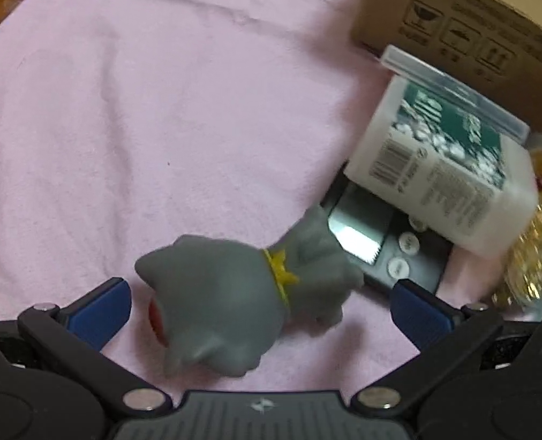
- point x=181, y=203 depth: 18.1 cm
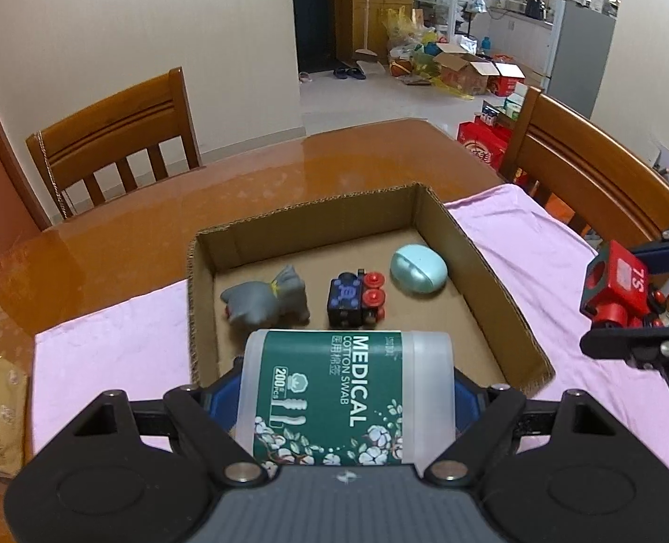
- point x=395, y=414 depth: 10.9 cm
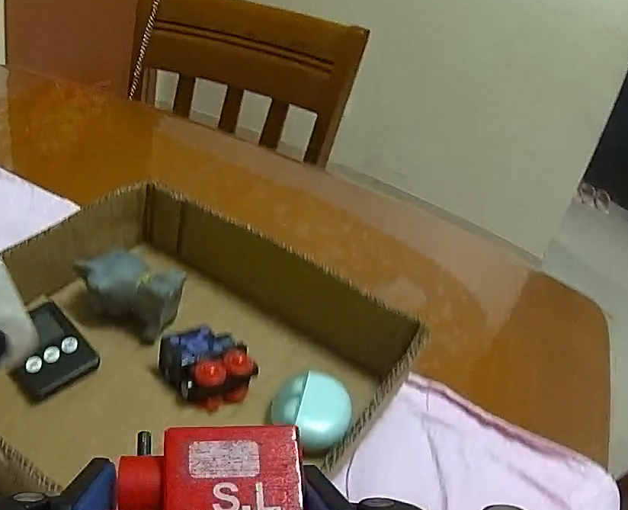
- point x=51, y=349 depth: 34.0 cm
